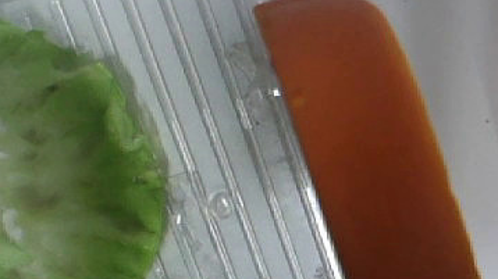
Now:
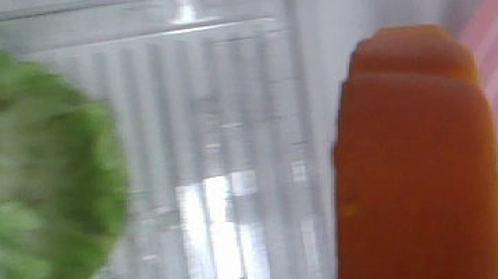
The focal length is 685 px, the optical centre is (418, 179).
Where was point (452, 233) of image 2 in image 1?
moved
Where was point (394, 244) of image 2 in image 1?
moved
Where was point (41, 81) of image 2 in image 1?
[19, 48]
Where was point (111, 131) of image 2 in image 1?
[127, 100]
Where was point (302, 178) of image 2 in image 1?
hidden
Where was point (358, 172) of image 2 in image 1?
moved
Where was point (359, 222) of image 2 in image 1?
moved
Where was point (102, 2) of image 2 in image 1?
out of view
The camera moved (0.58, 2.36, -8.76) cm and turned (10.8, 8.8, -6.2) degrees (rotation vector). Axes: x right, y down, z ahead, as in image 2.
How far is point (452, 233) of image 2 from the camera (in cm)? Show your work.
In image 1: it moved, so can't triangulate
Depth: about 6.9 cm
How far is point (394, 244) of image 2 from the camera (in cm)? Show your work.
In image 1: it moved, so can't triangulate
Depth: about 6.9 cm
